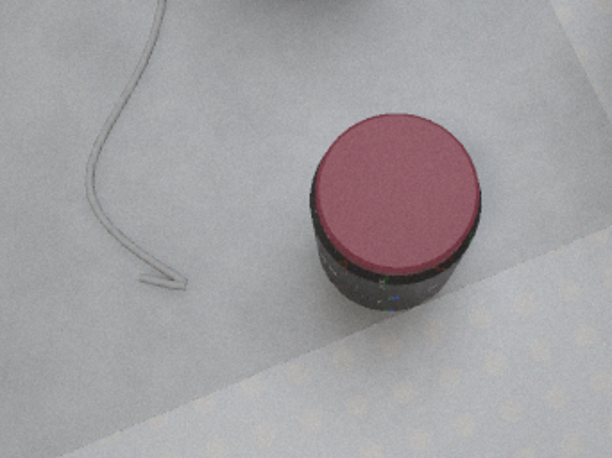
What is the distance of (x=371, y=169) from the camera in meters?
0.46

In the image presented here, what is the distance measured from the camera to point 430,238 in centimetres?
45.2

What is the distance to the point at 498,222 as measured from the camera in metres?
0.58

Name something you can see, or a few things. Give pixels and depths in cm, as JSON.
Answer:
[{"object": "jar", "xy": [394, 210], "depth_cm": 45.6}]

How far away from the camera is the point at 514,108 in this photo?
597 millimetres

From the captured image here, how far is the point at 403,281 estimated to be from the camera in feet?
1.53

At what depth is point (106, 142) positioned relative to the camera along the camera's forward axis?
1.987ft

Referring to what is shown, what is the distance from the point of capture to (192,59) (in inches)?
24.20

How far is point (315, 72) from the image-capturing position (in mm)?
609
